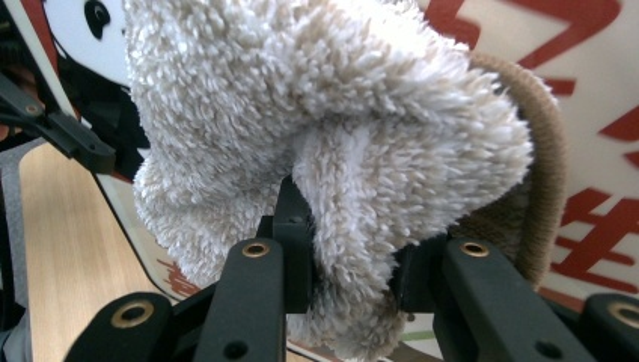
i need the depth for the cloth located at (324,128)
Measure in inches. Approx. 3.1 inches.
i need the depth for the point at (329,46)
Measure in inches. Approx. 2.6 inches.
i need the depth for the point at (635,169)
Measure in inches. Approx. 3.7 inches.
